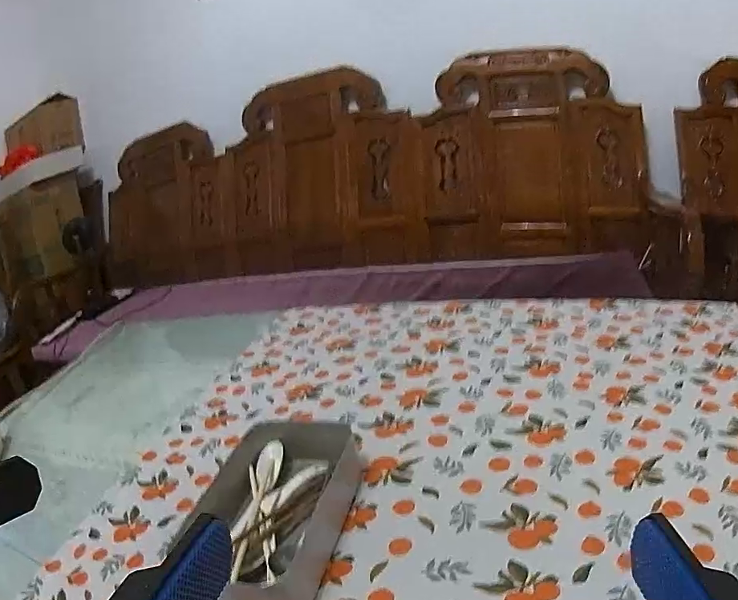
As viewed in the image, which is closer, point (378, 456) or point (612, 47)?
point (378, 456)

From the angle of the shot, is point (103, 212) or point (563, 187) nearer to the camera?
point (563, 187)

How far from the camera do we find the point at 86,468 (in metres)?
0.594

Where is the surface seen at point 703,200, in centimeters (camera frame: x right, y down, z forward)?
(96.0, -33.6, 119.9)

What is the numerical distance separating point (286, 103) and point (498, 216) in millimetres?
831

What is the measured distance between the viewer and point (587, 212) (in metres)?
1.329

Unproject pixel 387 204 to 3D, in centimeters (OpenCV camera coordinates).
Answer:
(5.5, -30.6, 155.7)

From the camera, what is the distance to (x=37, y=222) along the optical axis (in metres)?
1.772

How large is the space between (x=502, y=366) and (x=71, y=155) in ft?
7.071

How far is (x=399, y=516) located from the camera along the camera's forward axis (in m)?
0.419

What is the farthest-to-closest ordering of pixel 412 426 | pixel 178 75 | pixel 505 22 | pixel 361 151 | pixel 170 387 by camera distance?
pixel 178 75, pixel 361 151, pixel 505 22, pixel 170 387, pixel 412 426

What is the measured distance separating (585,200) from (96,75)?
214.3 cm

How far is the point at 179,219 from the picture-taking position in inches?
74.20

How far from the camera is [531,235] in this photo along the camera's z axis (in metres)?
1.400

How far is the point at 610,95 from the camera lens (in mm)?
1281

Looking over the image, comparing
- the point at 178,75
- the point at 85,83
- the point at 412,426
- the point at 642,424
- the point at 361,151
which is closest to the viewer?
the point at 642,424

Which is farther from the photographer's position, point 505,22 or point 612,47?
point 505,22

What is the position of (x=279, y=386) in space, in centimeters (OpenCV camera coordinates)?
(-13.0, 12.1, 69.8)

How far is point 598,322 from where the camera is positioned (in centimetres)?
71.3

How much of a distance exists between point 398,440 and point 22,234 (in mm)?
2056

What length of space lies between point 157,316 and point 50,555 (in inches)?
47.88

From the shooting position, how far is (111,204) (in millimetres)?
2031

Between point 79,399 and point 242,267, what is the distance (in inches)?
39.95
